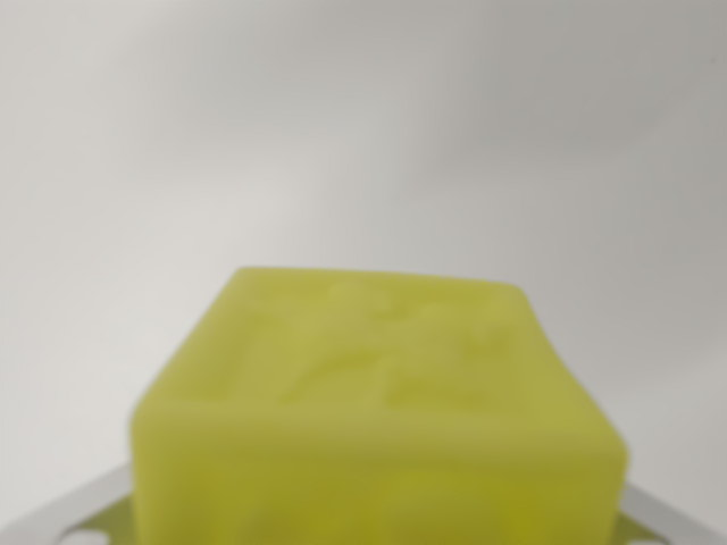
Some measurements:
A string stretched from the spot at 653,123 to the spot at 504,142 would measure five centimetres.
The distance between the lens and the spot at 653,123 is twenty-one centimetres.
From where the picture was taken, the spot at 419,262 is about twenty-two centimetres away.
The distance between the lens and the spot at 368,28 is nineteen centimetres.
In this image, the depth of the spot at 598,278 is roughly twenty-three centimetres.
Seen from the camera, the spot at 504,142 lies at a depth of twenty-one centimetres.
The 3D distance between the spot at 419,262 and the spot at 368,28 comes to nine centimetres.
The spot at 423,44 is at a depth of twenty centimetres.
